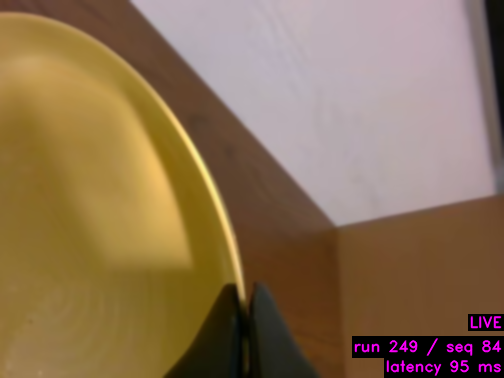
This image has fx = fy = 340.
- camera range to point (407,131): 24.0 inches
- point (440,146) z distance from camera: 25.2 inches
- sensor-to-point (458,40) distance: 18.4 inches
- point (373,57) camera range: 19.3 inches
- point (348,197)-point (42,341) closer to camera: point (42,341)
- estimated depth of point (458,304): 26.7 inches
